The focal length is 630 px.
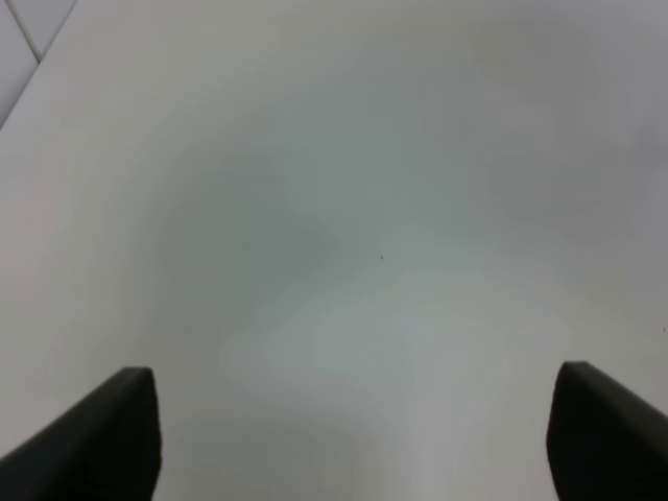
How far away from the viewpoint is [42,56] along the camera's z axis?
1.819 feet

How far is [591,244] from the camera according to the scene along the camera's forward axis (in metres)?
0.45

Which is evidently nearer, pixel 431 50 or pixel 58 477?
pixel 58 477

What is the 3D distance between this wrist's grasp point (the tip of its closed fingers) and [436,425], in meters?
0.27

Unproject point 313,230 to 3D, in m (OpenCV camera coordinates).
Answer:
(-0.019, -0.018, 0.455)

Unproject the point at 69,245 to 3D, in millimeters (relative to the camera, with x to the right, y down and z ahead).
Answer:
(-190, -6, 448)

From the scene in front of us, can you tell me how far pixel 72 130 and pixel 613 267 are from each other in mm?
419

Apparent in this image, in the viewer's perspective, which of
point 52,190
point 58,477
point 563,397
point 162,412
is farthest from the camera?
point 52,190

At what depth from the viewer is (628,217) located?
459 millimetres

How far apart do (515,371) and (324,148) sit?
22.1cm

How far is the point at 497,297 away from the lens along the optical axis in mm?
424

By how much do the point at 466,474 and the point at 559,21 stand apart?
0.41m

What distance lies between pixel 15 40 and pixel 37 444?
20.19 inches

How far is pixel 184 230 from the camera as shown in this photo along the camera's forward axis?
1.496 ft

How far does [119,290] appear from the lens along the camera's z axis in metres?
0.43

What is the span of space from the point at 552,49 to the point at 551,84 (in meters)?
0.04

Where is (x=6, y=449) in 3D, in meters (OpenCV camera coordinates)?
(-0.192, 0.113, 0.369)

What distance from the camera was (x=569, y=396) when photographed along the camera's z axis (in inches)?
4.51

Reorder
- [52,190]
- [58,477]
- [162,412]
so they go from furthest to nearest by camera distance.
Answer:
[52,190] > [162,412] > [58,477]

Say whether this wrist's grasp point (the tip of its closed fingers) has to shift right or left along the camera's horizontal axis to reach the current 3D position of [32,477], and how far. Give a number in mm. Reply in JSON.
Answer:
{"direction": "left", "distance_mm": 43}

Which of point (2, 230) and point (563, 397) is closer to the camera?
point (563, 397)

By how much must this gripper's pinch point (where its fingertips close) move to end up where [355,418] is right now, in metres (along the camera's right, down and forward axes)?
(0.006, 0.068, 0.255)

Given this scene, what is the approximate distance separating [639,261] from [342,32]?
313mm

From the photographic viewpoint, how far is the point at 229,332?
1.351 ft

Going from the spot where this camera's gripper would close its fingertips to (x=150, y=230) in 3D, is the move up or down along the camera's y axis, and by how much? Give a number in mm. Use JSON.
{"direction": "up", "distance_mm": 48}

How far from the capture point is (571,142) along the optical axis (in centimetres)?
49.5

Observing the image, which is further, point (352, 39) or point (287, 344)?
point (352, 39)
